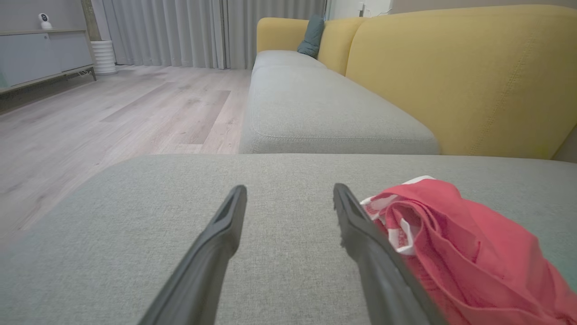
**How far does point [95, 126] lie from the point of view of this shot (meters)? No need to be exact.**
About 1.31 meters

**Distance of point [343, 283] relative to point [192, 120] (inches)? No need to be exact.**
About 60 inches

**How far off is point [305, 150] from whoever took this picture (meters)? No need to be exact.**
About 0.55 meters

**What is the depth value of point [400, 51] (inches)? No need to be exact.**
About 35 inches

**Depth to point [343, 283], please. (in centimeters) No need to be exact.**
About 18 centimeters

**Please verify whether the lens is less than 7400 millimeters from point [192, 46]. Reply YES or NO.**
YES

